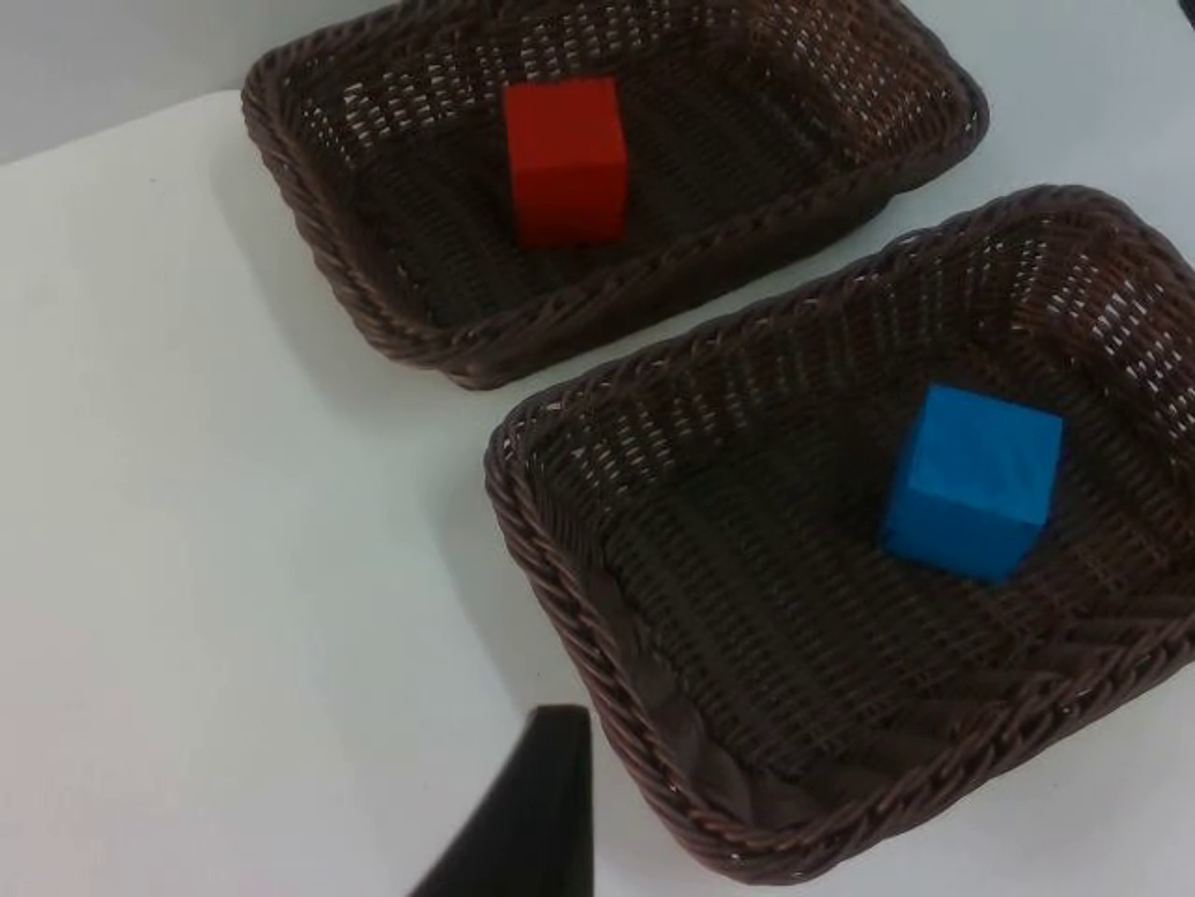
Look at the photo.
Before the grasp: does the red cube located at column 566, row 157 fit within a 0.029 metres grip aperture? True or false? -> False.
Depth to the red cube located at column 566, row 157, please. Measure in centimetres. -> Approximately 48.3 centimetres.
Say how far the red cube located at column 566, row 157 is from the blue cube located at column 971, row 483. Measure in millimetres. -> Approximately 213 millimetres.
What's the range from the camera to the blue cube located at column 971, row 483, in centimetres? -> Approximately 41.3 centimetres.
